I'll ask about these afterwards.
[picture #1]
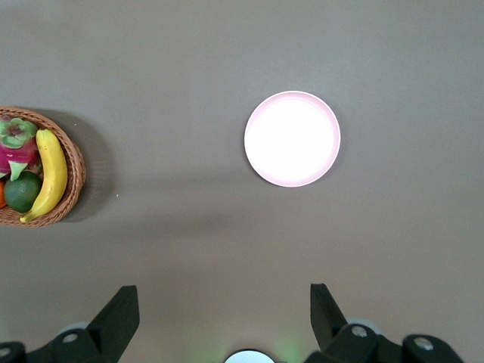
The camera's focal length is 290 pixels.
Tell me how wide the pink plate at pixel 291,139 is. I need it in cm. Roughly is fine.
20
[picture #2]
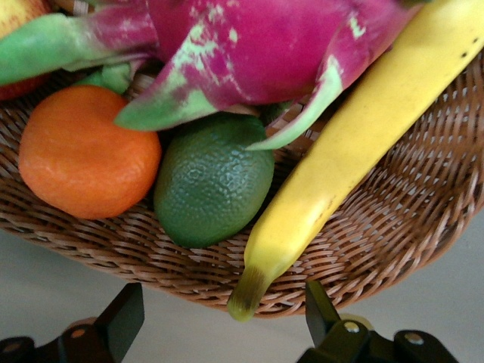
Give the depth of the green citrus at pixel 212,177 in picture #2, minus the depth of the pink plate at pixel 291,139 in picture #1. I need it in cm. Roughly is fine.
-47
